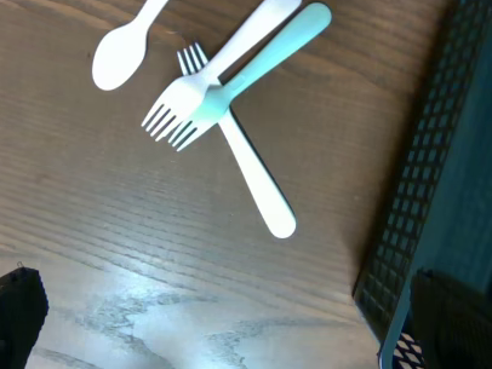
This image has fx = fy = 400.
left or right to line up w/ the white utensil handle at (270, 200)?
Right
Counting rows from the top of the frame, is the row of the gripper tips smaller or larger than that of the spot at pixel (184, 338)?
Smaller
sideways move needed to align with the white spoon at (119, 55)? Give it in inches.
3.1 inches to the left
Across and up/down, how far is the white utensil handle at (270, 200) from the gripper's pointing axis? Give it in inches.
1.5 inches to the right and 3.8 inches down
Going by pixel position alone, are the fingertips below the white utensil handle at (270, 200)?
Yes
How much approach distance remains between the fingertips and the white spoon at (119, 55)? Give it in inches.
8.9 inches
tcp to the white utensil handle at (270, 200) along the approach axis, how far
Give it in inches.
7.4 inches
